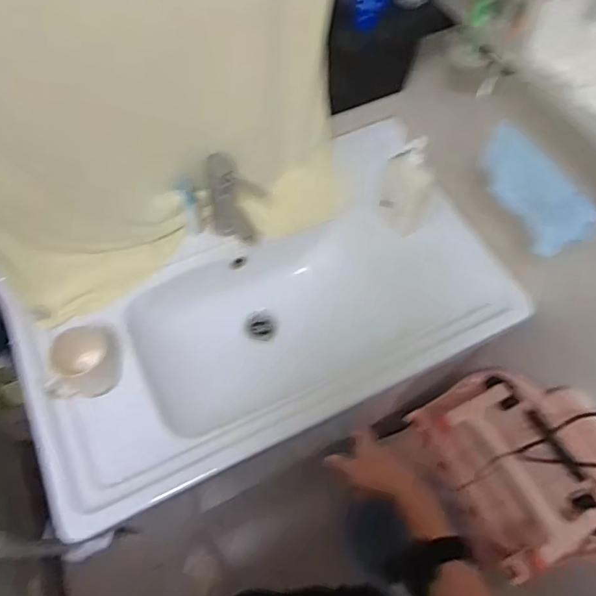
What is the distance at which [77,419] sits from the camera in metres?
0.79

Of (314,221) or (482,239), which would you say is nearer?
(482,239)

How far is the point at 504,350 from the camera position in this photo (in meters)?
1.00

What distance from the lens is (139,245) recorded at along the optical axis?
0.88 meters

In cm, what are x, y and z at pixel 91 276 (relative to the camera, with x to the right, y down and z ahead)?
(-36.4, -3.7, 86.4)

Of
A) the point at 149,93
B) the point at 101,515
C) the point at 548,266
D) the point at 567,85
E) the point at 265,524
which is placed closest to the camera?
the point at 567,85

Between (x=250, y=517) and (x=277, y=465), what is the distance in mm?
164

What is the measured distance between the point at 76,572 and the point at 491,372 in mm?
1195

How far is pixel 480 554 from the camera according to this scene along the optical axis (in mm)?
1183

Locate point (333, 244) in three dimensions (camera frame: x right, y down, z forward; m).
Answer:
(0.070, -0.108, 1.004)

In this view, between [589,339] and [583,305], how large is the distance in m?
0.06

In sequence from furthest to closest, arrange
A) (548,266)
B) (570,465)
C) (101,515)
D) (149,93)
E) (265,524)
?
(265,524) → (570,465) → (548,266) → (101,515) → (149,93)

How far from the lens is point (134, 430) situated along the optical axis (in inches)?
32.38

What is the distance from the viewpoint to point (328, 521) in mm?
1446

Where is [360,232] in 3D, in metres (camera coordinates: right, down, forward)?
(0.123, -0.131, 0.998)

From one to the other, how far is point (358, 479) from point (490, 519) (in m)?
0.73

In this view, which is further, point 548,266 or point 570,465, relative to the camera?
point 570,465

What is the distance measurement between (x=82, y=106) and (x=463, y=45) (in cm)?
50.6

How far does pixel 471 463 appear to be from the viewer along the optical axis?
4.024 ft

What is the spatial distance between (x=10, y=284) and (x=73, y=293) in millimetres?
100

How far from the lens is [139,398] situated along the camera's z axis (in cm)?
85.3

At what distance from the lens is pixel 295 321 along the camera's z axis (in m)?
1.01

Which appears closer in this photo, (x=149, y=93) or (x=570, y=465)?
(x=149, y=93)
